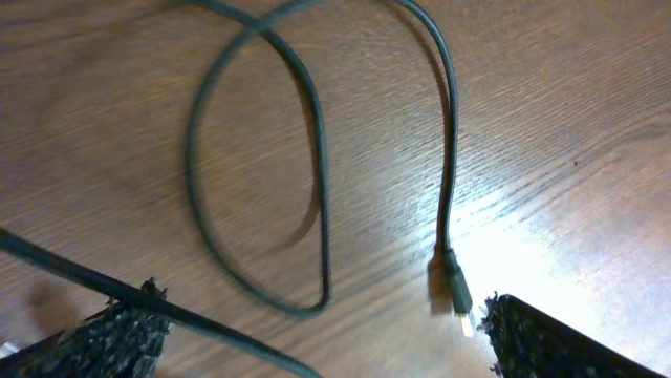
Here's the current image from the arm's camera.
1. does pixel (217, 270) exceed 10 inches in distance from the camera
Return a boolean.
false
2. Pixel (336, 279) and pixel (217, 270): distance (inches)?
2.3 inches
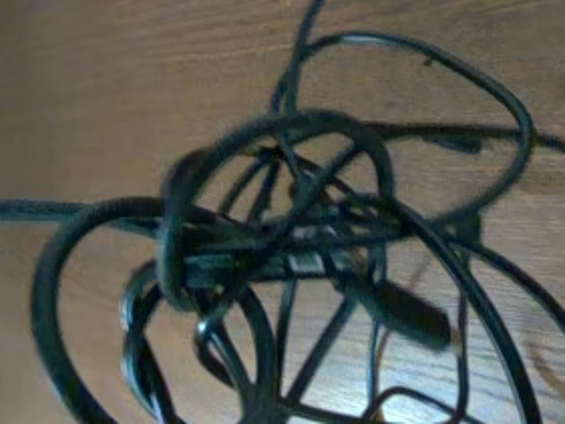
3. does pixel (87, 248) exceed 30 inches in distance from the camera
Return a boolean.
false
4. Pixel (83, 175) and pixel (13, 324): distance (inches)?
9.5 inches
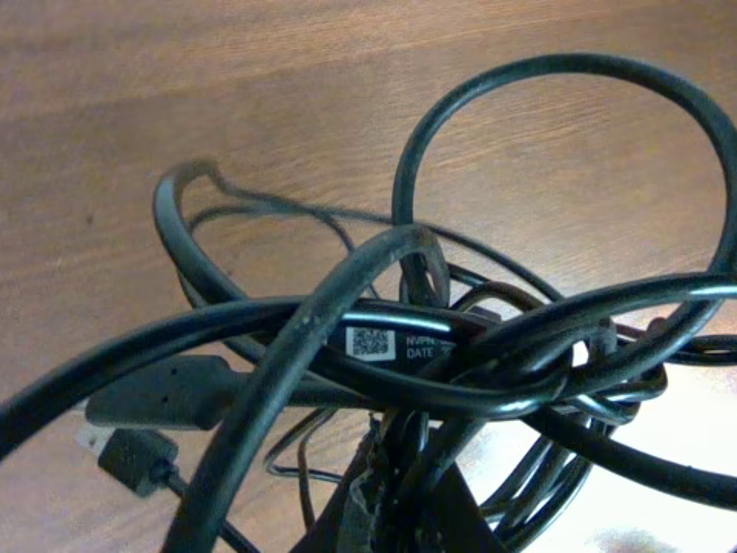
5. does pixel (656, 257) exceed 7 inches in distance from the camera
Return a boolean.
true
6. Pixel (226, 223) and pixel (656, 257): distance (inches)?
15.6 inches
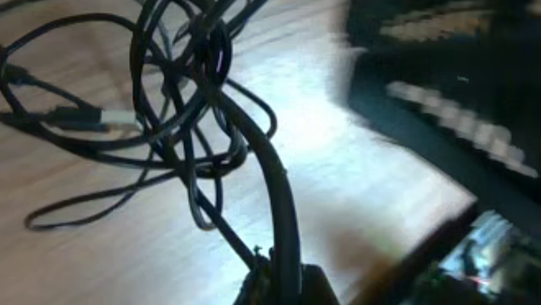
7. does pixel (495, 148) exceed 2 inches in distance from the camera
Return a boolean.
true
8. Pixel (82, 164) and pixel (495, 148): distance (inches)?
9.9 inches
